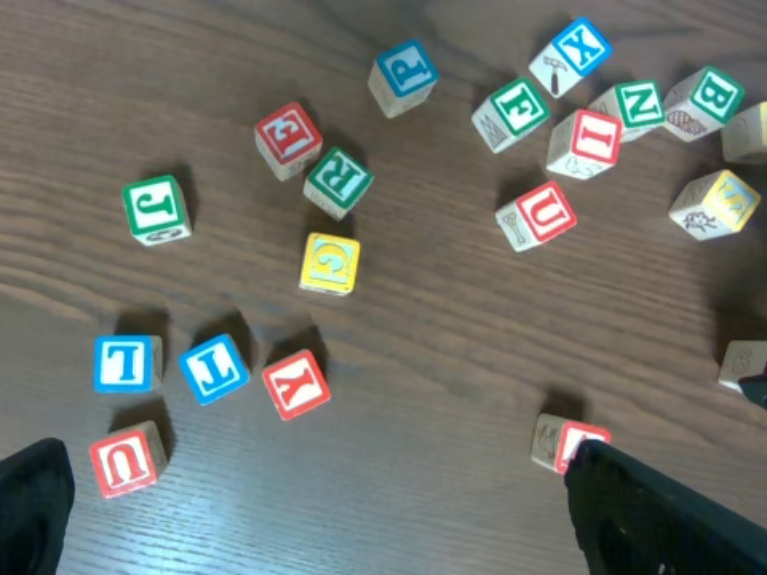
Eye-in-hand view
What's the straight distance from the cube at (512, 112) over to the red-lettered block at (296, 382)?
Estimated: 20.5 cm.
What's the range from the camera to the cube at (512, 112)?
It's 31.1 cm away.
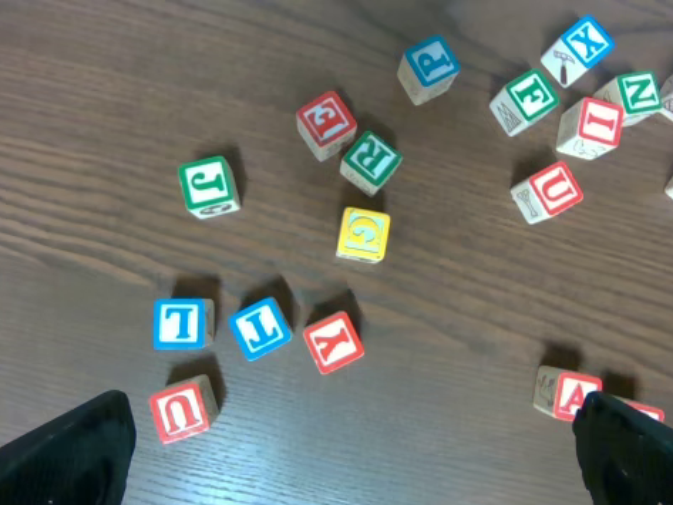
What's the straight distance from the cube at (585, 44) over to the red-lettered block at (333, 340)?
Estimated: 26.7 cm.
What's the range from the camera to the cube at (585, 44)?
It's 31.9 cm away.
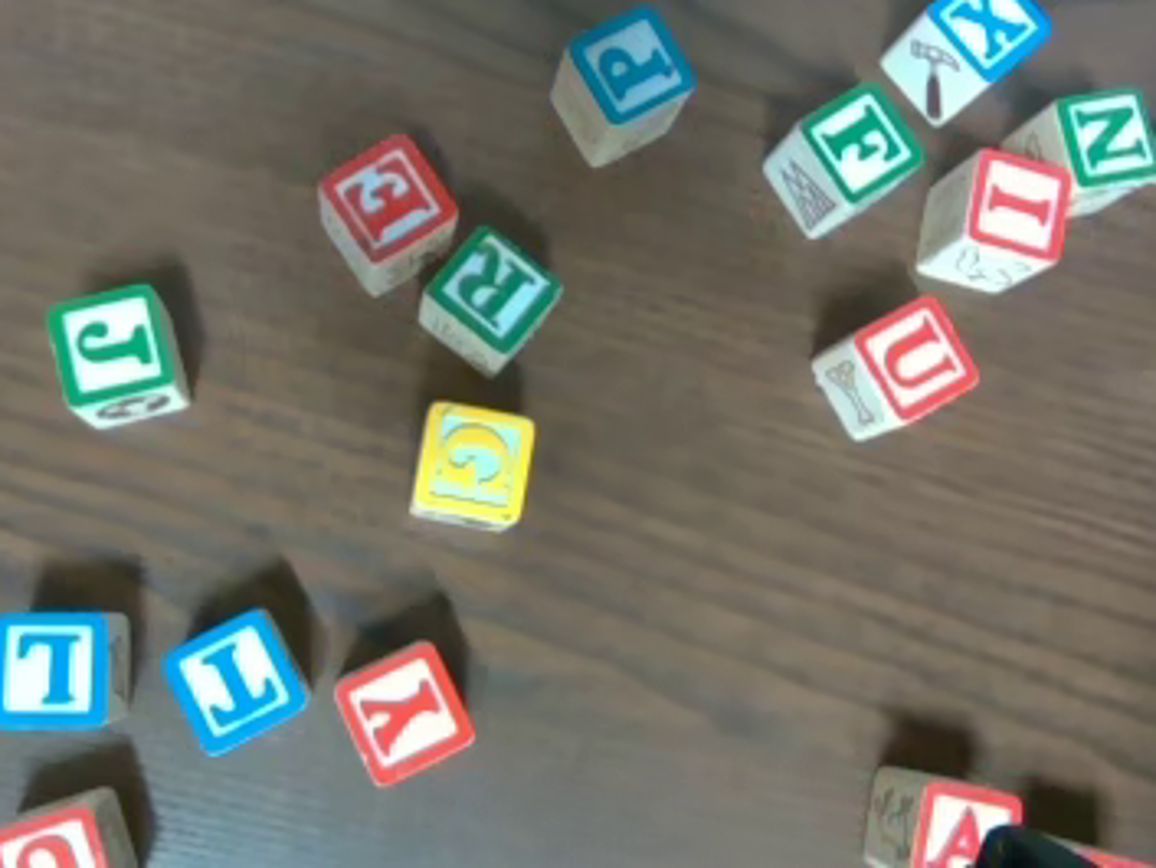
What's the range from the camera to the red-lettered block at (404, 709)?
It's 28.6 cm away.
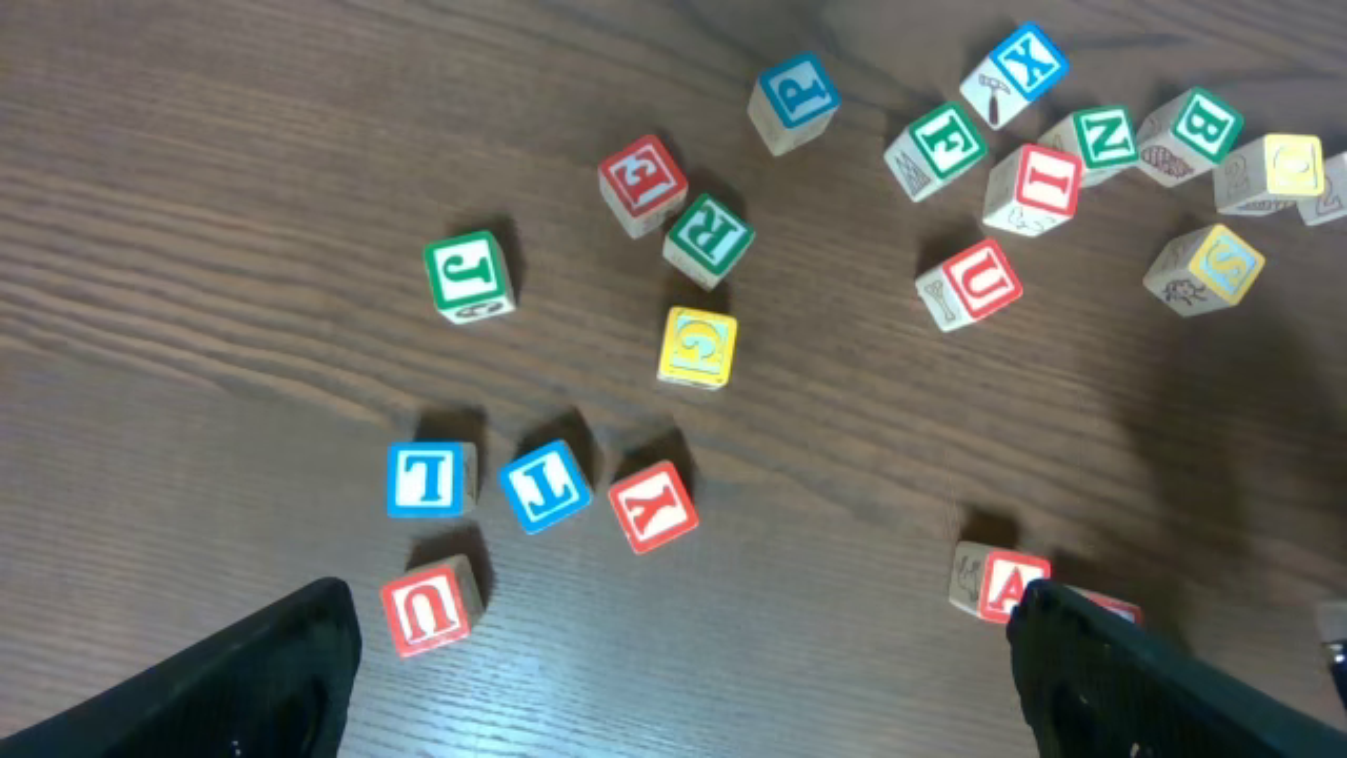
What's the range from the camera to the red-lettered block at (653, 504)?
It's 28.6 cm away.
